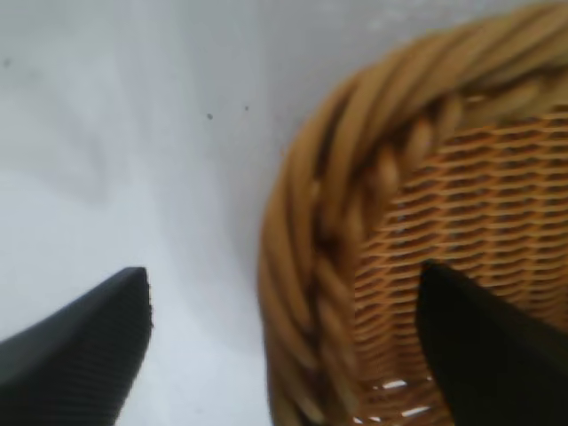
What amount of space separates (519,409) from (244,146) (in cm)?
11.0

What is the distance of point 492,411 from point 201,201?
0.352ft

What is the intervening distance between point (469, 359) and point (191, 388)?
0.407 ft

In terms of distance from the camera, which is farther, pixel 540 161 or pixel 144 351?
pixel 540 161

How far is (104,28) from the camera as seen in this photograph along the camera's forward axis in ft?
0.439

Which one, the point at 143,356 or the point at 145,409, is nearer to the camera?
the point at 143,356

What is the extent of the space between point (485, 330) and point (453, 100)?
9.4 cm

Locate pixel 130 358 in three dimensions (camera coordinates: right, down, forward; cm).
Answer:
(-3.8, 3.8, 11.0)

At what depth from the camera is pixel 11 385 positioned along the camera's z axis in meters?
0.065

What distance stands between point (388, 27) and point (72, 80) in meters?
0.103

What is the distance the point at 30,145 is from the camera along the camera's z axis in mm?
138

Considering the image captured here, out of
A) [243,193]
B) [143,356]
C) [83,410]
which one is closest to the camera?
[83,410]

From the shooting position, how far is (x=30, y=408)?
69mm

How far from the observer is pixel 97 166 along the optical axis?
14.6cm

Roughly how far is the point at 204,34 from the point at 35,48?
48 mm

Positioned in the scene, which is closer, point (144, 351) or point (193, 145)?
point (144, 351)

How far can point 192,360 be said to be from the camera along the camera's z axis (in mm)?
180

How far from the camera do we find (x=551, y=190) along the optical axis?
184 mm

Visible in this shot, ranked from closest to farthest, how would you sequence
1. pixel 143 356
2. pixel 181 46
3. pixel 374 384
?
pixel 143 356
pixel 181 46
pixel 374 384

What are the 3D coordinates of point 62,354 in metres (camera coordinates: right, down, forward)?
(-0.039, 0.026, 0.079)

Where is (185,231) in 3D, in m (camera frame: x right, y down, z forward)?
(-0.037, 0.011, 0.161)

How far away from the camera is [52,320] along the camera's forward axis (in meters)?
0.089

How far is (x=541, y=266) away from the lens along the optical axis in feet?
0.653
